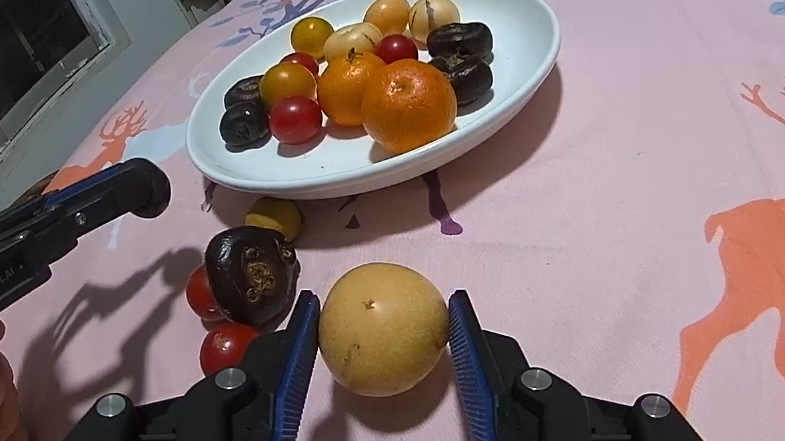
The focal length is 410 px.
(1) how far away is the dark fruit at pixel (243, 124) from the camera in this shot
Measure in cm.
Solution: 24.8 cm
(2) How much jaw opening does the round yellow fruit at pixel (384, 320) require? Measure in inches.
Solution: 1.4 in
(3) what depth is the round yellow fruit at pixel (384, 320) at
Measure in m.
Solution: 0.105 m
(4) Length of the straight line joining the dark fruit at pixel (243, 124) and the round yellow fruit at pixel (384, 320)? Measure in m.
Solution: 0.187 m
